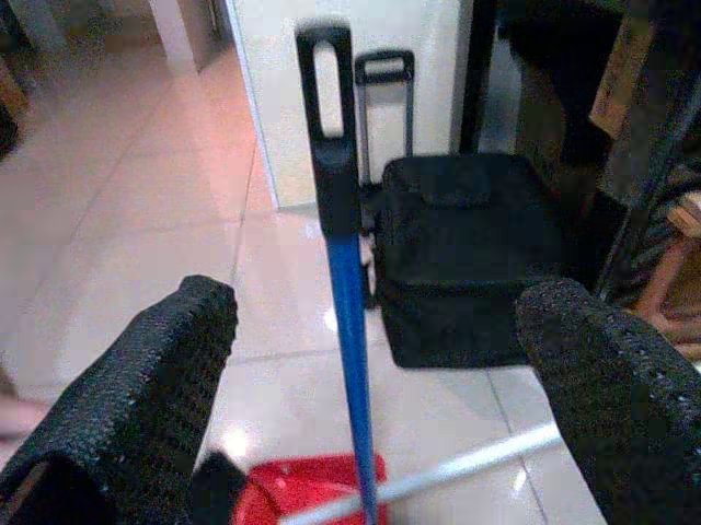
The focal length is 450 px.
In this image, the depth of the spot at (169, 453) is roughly 0.07 m.
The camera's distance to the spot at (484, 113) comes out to 1.19 m.
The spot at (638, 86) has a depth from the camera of 0.52 m.
